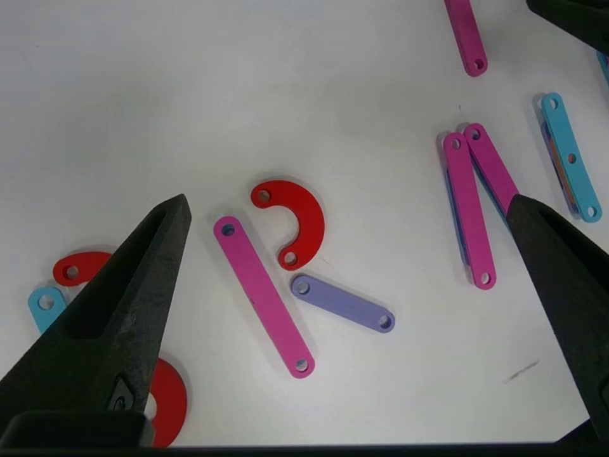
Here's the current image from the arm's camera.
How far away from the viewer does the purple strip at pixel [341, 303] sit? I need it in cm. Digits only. 31.2
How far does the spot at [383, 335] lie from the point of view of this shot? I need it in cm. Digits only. 32.3
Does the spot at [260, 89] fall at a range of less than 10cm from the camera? No
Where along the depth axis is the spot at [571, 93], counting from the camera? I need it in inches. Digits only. 14.0
